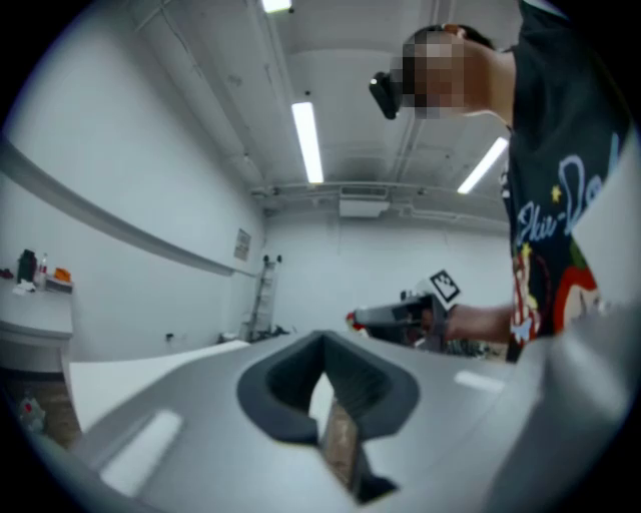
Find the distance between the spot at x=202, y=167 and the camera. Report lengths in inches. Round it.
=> 64 in
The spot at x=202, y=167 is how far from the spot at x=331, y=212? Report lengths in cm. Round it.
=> 273 cm
